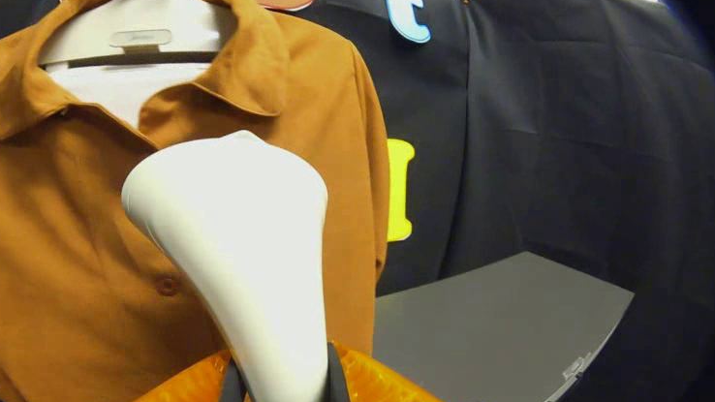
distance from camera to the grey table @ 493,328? The camera sees the grey table @ 493,328 at a depth of 38.2 centimetres.
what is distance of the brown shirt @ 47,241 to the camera The brown shirt @ 47,241 is at a depth of 12.3 centimetres.
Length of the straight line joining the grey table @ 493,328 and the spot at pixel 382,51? Going straight from the grey table @ 493,328 to the spot at pixel 382,51 covers 75.9 centimetres.
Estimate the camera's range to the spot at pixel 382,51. The estimated depth of the spot at pixel 382,51 from the camera is 76.1 centimetres.
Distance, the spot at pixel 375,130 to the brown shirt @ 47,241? The direct distance between the spot at pixel 375,130 and the brown shirt @ 47,241 works out to 27.2 centimetres.
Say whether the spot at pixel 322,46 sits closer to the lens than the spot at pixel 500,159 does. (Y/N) Y.
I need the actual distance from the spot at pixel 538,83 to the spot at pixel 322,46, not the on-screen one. Measured in 3D, the distance from the spot at pixel 538,83 to the spot at pixel 322,46 is 98.2 centimetres.
